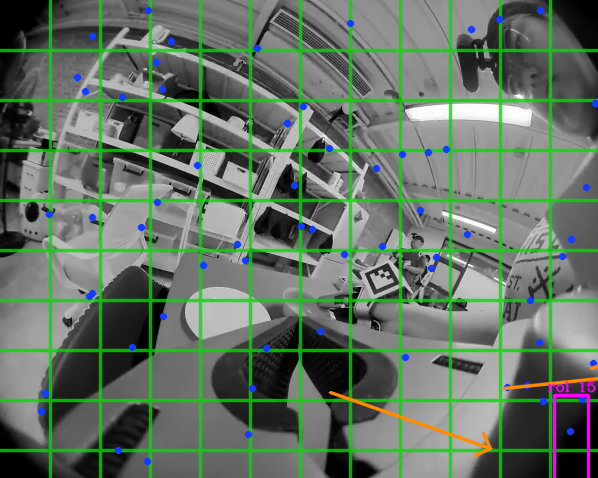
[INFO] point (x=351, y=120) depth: 188 cm
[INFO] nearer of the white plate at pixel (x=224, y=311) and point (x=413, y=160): the white plate at pixel (x=224, y=311)
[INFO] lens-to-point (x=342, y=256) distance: 212 cm
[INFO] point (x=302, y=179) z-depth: 131 cm
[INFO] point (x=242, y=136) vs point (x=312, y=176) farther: point (x=312, y=176)
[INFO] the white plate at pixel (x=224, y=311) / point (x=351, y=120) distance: 268 cm
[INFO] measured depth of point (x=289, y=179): 127 cm
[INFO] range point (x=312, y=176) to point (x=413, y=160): 228 cm
